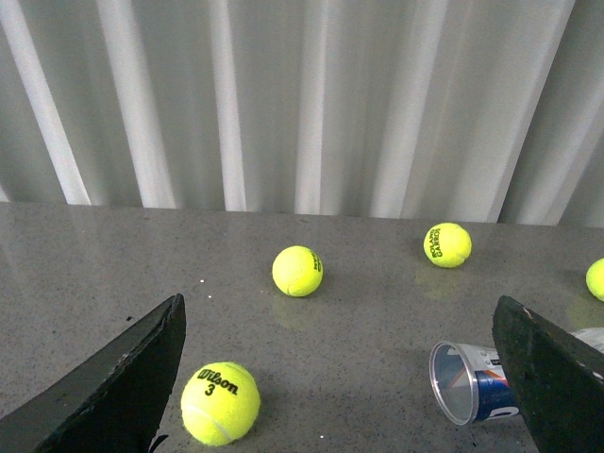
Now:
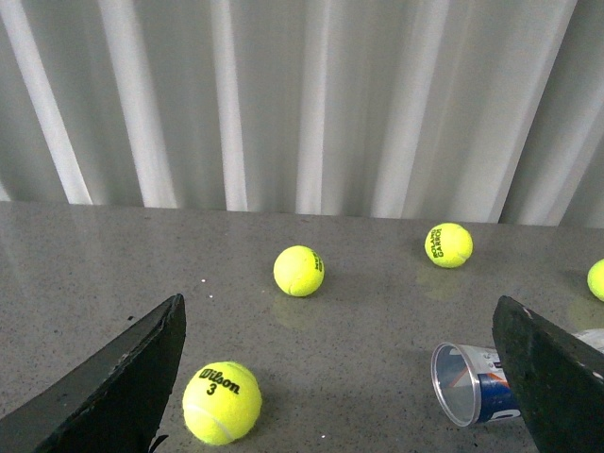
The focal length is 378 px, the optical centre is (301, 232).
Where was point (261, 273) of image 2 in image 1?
[260, 273]
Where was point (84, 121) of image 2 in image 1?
[82, 121]
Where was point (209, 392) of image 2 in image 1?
[207, 392]
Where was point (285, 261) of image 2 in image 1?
[284, 262]
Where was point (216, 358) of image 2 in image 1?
[215, 358]
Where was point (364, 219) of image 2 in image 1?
[363, 219]
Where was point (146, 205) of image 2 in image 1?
[145, 205]
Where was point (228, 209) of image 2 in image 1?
[227, 209]
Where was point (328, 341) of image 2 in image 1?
[327, 341]
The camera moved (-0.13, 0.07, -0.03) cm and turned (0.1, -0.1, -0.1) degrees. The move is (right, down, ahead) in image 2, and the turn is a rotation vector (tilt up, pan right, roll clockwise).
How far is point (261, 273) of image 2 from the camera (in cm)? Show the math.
Same point in image 1: (260, 273)
Lens distortion: small
Without the rotation = (260, 273) rotated by (-0.1, 0.1, 0.1) degrees = (261, 274)
Parallax in y = 274 - 273 = 1 px, too small to triangulate
Estimated depth ~ 55.6 cm
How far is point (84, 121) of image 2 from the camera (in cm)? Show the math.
Same point in image 1: (82, 121)
Lens distortion: small
Without the rotation = (82, 121) rotated by (-0.1, 0.1, 0.1) degrees = (83, 121)
Parallax in x = 83 - 84 = -1 px, too small to triangulate
Estimated depth ~ 63.2 cm
